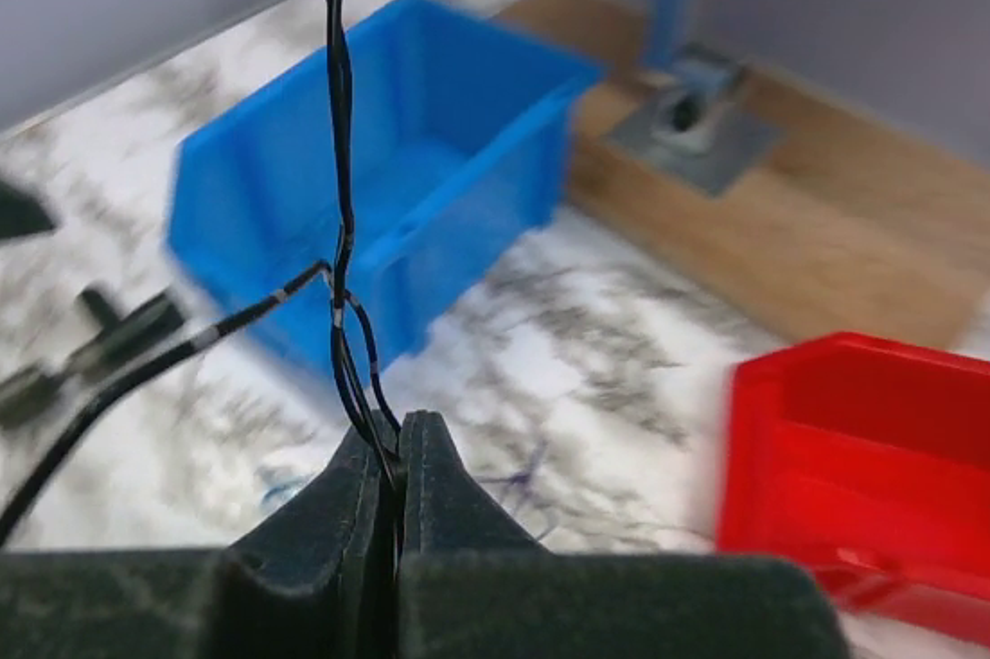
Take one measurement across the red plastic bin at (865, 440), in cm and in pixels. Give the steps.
Physical span ≈ 12.8 cm
Edge pixels: (858, 610), (883, 340)
Apparent span = √((883 - 858)² + (610 - 340)²) = 271 px
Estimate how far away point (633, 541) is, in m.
0.371
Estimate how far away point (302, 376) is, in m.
0.434
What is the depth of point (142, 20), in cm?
65.8
